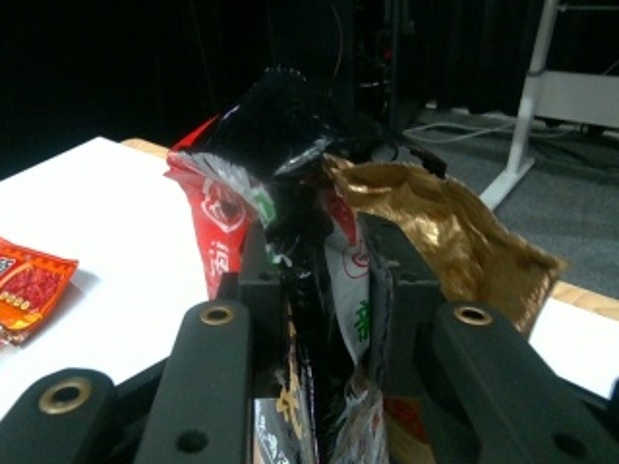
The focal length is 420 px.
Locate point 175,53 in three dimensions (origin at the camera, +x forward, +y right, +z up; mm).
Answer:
(1494, -491, 652)

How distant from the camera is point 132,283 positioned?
389mm

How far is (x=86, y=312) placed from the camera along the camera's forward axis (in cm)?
36.3

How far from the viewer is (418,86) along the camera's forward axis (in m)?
2.061

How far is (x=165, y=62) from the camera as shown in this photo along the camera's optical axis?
148.9 cm

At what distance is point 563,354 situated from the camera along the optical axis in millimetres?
298

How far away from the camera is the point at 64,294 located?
0.383 meters

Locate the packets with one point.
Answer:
[289,145]

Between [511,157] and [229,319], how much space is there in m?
1.698

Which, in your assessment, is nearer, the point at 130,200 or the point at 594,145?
the point at 130,200

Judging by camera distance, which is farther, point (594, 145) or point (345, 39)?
point (594, 145)

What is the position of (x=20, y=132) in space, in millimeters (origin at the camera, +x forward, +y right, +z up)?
(1148, -836, 288)

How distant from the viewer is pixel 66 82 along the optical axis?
3.996 feet

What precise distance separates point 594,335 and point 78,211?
0.534m

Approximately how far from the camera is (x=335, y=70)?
1484mm

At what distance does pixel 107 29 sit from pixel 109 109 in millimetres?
245

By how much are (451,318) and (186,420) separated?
44 millimetres
